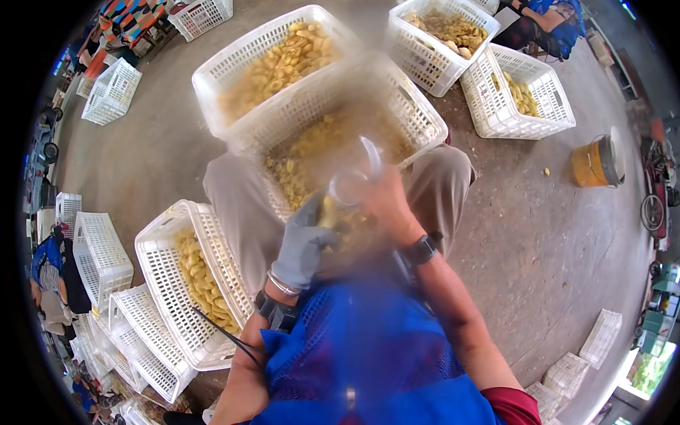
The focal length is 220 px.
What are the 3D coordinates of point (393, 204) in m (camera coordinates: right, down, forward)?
(0.074, -0.011, 0.303)

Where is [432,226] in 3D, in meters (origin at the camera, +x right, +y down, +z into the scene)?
(0.166, 0.025, 0.375)

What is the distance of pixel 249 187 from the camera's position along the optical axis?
381 mm

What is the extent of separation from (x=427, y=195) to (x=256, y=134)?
524mm

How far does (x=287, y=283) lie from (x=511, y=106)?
0.858m

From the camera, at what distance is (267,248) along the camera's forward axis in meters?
0.396

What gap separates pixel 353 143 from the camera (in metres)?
0.812

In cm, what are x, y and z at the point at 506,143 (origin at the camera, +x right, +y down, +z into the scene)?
(79.5, -34.8, 81.4)

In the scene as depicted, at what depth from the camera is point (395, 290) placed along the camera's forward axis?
1.032ft

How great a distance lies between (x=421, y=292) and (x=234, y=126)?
599mm

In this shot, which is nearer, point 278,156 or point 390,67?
point 390,67

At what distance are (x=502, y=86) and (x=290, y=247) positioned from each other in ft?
2.815

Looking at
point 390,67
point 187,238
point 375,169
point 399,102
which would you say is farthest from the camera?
point 187,238

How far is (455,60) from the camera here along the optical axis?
55.2 cm

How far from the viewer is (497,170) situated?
805 millimetres

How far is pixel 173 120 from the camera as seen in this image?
81.5 centimetres

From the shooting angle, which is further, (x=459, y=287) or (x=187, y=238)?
(x=187, y=238)

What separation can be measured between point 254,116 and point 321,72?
0.719 feet

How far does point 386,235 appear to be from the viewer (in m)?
0.319

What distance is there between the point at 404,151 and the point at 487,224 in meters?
0.469

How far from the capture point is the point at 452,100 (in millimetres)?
804

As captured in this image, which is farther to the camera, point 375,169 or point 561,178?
point 561,178

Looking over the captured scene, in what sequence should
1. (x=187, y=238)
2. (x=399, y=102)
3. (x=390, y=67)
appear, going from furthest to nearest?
(x=187, y=238) → (x=399, y=102) → (x=390, y=67)
